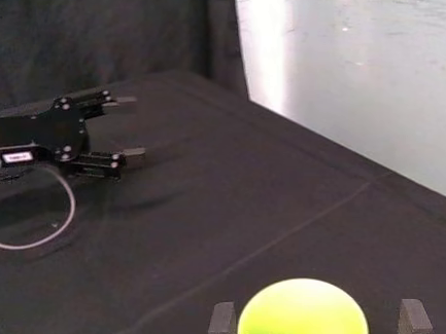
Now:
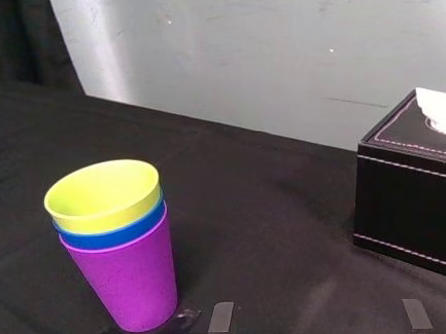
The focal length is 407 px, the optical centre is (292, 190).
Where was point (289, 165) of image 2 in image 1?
out of view
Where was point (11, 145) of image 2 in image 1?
[184, 154]
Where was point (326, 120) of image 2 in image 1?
out of view
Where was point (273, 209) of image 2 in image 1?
out of view
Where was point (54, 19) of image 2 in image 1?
[234, 12]
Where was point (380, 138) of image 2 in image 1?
out of view
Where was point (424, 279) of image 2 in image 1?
out of view
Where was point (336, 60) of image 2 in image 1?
out of view
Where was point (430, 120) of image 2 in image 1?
out of view
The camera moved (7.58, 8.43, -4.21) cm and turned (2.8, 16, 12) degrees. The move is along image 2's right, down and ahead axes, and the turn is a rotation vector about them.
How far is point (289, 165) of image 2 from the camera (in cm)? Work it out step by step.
In image 1: out of view, so can't triangulate
Depth by eye ≈ 45.5 cm
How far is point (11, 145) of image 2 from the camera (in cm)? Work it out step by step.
In image 1: (184, 154)
Lens distortion: small
Corrected for the turn = (184, 154) rotated by (-2.8, -16, -12) degrees = (46, 210)
Disparity in y = 210 - 145 = 65 px
Pixels from centre = 210 - 190 = 20 px
Depth = (focal length * move down - pixels from centre * move ahead) / disparity = (407 * 8.43 - 20 * (-4.21)) / 65 = (3431.01 - (-84.2)) / 65 = 3515.21 / 65 = 54.1 cm
